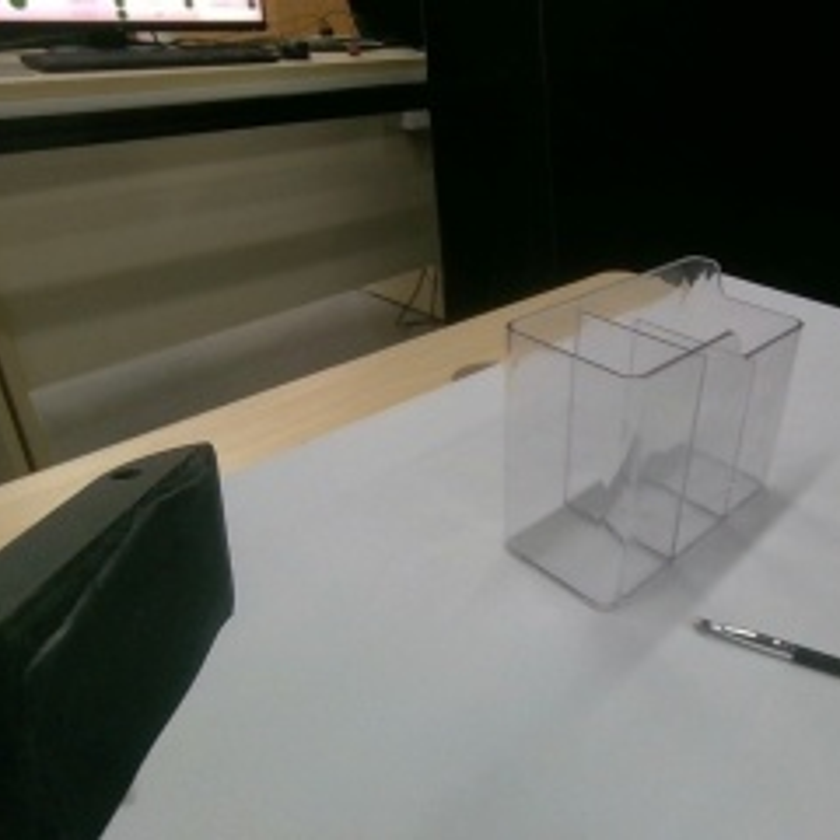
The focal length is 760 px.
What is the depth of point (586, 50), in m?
1.05
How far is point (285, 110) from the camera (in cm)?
105.7
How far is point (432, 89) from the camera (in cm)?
124.5
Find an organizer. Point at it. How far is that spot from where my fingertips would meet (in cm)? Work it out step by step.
Where the fingertips would meet: at (581, 464), depth ≈ 11.2 cm
Organizer: at (673, 474), depth ≈ 27.6 cm
Ahead = object depth − fingertip depth = 27.6 − 11.2 = 16.4 cm
Right of the fingertips ≈ 4.9 cm
Down from the fingertips ≈ 1.3 cm
Straight-line distance = √(ahead² + right² + down²) = √(16.4² + 4.9² + 1.3²) = 17.2 cm
